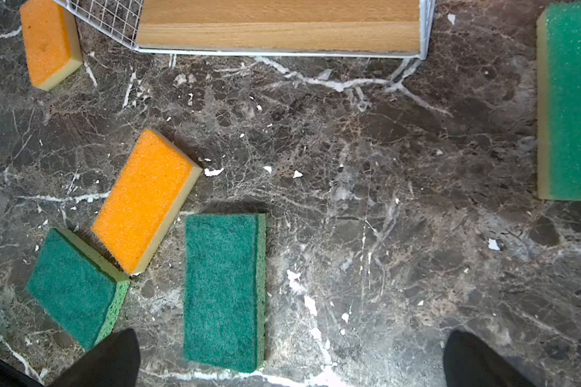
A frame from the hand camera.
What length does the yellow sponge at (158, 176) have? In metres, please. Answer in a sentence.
At full length, the yellow sponge at (158, 176) measures close to 0.120 metres.
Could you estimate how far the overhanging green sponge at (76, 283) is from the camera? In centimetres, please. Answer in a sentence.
The overhanging green sponge at (76, 283) has a depth from the camera of 32.9 centimetres.
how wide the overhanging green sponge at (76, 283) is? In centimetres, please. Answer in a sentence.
Measured across, the overhanging green sponge at (76, 283) comes to 7.9 centimetres.
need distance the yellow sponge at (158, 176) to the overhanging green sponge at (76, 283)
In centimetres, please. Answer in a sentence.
Taking depth into account, the yellow sponge at (158, 176) and the overhanging green sponge at (76, 283) are 14.1 centimetres apart.
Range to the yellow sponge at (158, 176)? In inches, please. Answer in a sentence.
The camera is separated from the yellow sponge at (158, 176) by 12.1 inches.
